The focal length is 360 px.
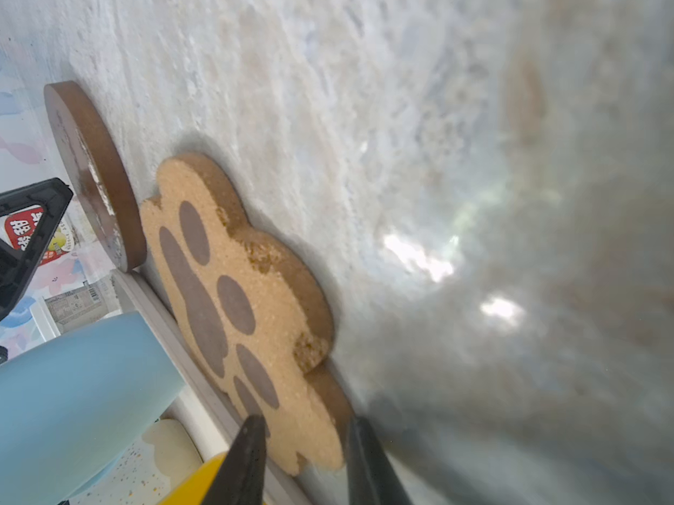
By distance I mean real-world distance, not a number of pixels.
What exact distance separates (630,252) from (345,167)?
0.138 feet

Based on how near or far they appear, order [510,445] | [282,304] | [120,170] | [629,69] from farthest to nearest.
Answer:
[120,170]
[282,304]
[510,445]
[629,69]

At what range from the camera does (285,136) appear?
76 mm

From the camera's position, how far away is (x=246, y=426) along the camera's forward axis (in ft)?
0.287

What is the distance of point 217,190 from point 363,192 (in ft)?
0.159

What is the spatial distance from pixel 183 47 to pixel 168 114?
0.027m

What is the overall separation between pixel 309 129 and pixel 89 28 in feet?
0.421

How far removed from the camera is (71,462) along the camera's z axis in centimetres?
18.6

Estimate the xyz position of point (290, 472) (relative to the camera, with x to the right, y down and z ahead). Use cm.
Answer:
(-1.7, 7.4, 13.5)

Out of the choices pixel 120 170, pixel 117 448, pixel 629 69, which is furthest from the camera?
pixel 117 448

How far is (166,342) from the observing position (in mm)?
194

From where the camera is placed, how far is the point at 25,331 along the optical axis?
0.614 metres

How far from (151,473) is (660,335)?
0.408 meters

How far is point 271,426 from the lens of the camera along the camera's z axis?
0.129 metres

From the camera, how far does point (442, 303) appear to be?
0.064 meters

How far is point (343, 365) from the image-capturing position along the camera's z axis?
95 mm

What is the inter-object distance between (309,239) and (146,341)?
0.617 feet

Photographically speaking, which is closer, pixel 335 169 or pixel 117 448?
pixel 335 169

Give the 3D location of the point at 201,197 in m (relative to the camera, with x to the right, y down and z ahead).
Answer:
(-0.040, -0.015, 0.102)

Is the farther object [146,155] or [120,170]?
[120,170]

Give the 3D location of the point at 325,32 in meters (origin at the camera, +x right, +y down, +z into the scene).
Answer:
(-0.002, -0.034, 0.058)

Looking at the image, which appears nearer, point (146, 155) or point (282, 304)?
point (282, 304)

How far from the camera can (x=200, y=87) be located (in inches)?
3.61
